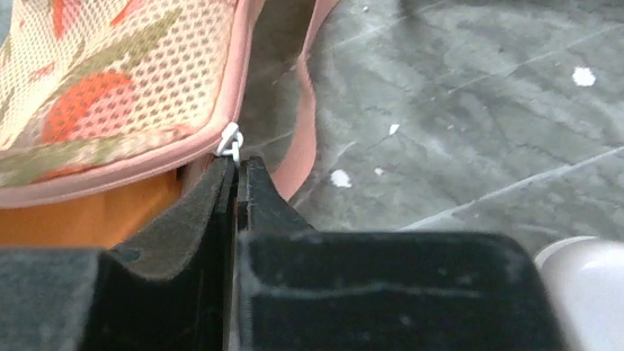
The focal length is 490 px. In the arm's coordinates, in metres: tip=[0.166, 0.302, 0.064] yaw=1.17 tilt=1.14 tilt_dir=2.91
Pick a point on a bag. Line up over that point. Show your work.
Bag: at (103, 104)
Spot straight below the gripper: (294, 183)
Offset right in the picture ≈ -0.031 m
Offset up in the picture ≈ 0.016 m
Picture right, in the arm's axes = (cos(yaw), sin(yaw)) = (cos(1.17), sin(1.17)) = (0.390, 0.921)
Picture up, in the arm's axes = (-sin(yaw), cos(yaw)) = (-0.921, 0.390)
Move = offset right × picture right + offset up × picture up = -0.031 × (0.390, 0.921) + 0.016 × (-0.921, 0.390) = (-0.027, -0.022) m
Target = tip + move = (0.166, 0.302) + (-0.027, -0.022) = (0.139, 0.280) m
Length of the move = √((-0.027)² + (-0.022)²) = 0.035 m
Lined up before moving (within 0.02 m)? 0.035 ≥ 0.02, so no
